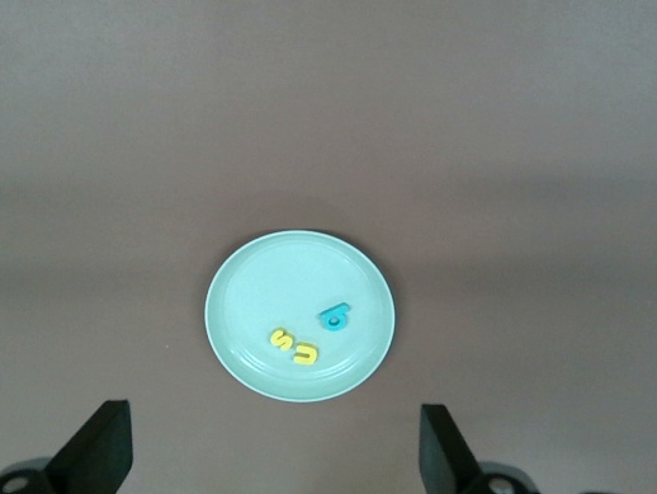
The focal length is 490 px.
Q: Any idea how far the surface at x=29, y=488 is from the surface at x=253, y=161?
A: 404 mm
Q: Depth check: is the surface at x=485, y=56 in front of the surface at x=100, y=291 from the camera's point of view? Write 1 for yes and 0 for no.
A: 1
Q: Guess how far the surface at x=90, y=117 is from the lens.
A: 470 mm
